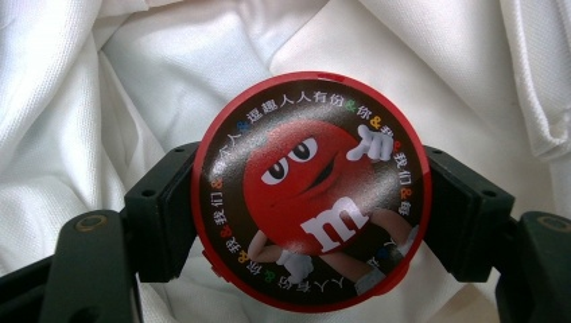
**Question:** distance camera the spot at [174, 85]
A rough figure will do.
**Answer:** 0.16 m

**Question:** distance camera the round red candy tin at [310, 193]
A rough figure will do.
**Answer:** 0.07 m

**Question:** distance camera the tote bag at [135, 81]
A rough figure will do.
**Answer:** 0.16 m

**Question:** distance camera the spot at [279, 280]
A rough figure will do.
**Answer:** 0.07 m

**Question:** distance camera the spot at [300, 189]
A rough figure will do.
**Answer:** 0.07 m

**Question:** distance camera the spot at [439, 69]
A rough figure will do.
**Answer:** 0.13 m

